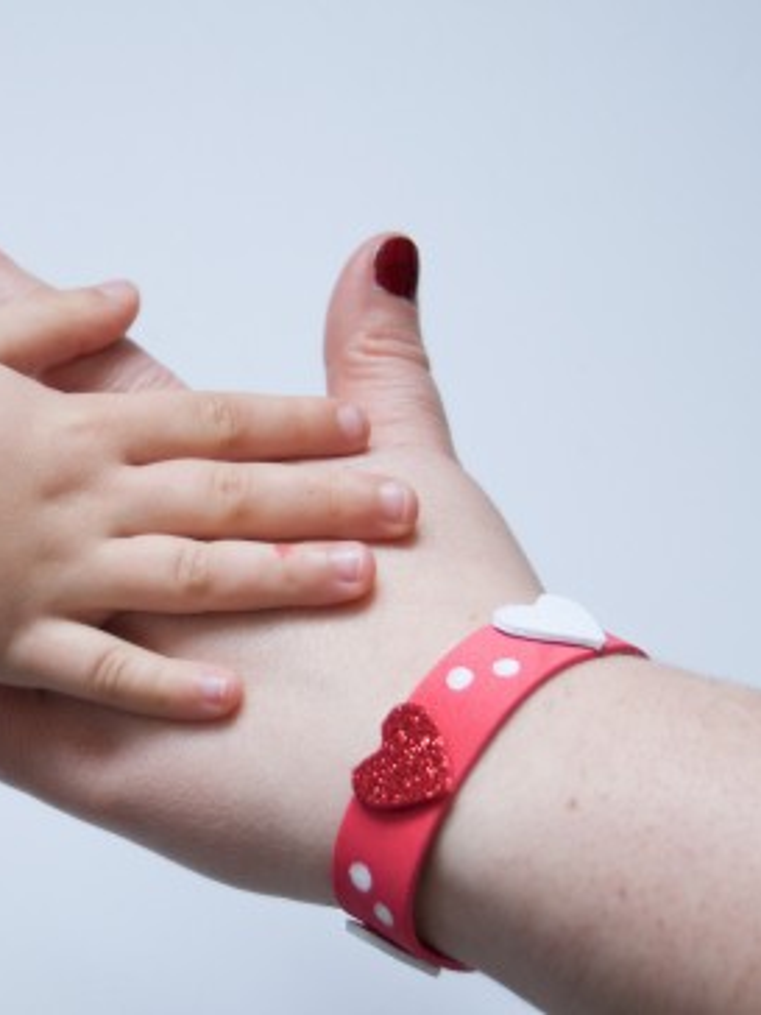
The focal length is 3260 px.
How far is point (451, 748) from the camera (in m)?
0.542
